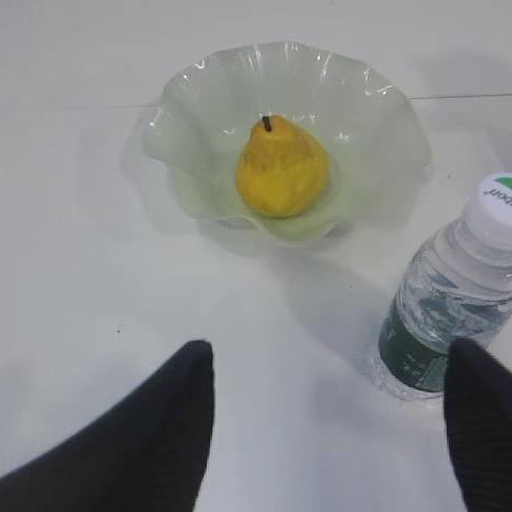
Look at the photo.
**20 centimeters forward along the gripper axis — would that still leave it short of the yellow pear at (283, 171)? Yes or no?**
yes

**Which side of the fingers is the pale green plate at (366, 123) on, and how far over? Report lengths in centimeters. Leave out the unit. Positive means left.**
-3.5

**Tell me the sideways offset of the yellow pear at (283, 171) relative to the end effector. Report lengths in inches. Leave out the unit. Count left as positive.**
+1.2

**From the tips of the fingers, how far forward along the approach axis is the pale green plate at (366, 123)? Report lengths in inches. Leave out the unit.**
14.5

